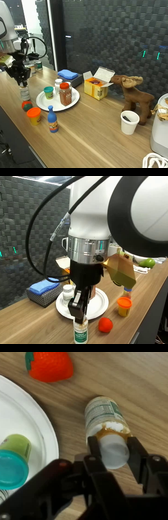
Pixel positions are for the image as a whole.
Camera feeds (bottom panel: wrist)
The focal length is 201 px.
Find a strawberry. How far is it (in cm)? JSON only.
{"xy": [50, 359], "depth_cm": 18.7}
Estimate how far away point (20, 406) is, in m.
0.233
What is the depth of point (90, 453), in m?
0.140
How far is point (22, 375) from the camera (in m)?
0.233
